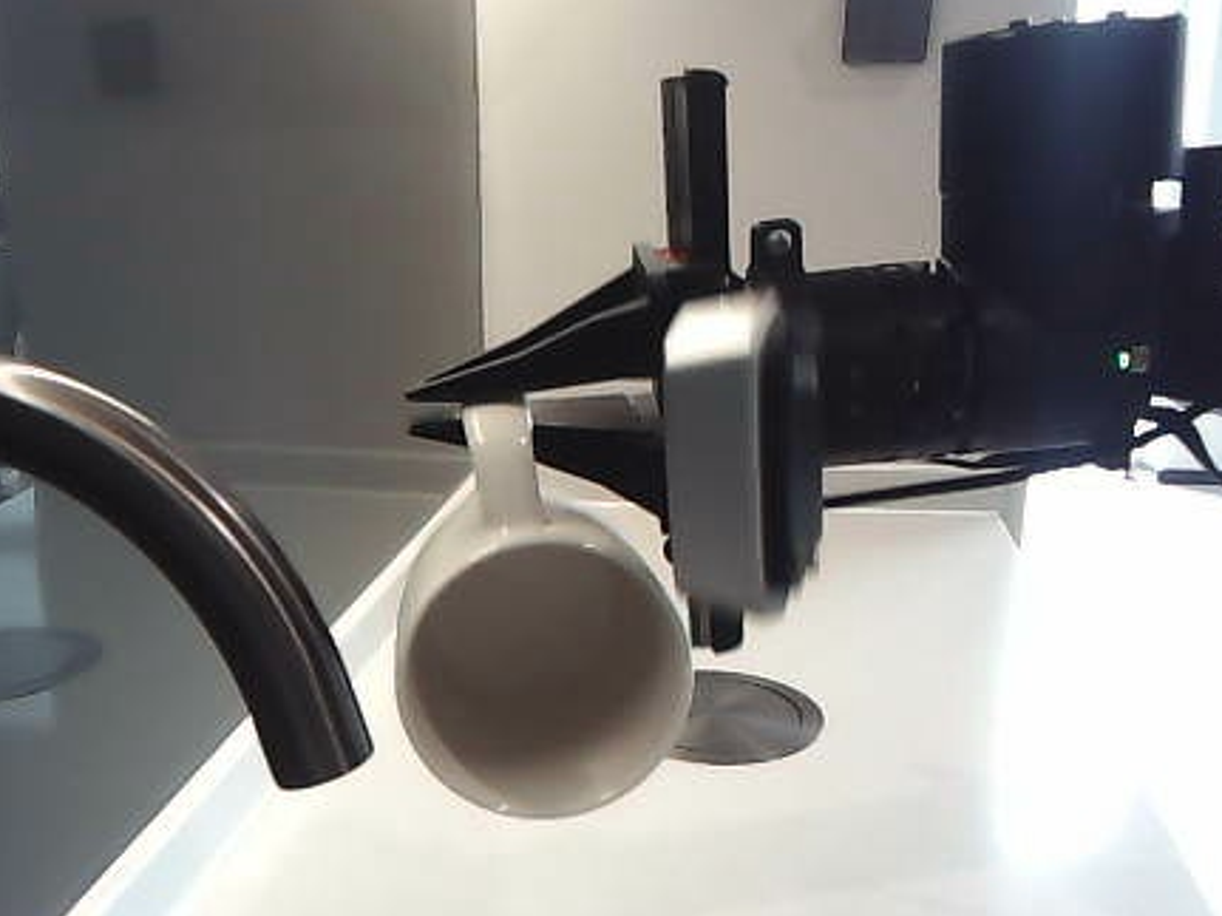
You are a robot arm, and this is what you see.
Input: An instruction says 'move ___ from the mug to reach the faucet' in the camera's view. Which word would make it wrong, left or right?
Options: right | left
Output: right
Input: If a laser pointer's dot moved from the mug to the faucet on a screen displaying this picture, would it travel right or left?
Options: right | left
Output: left
